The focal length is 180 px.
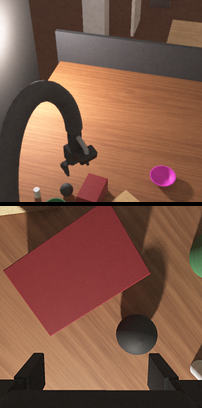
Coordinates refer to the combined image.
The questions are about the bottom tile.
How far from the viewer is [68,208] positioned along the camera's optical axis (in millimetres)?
192

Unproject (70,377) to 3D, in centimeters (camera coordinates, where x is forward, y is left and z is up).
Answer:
(22.8, 3.8, -8.7)

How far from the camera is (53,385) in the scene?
0.230 m

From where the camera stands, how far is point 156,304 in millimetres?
213

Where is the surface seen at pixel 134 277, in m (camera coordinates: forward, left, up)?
(0.149, -0.027, 0.024)

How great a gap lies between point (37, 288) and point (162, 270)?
13.5 centimetres

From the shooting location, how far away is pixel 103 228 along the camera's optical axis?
0.141 metres

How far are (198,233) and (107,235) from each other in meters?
0.116

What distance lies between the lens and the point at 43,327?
0.215 meters

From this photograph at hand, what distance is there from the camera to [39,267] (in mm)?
146

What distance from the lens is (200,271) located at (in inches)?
7.37

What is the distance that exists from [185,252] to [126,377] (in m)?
0.160

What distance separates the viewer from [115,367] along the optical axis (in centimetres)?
22.6
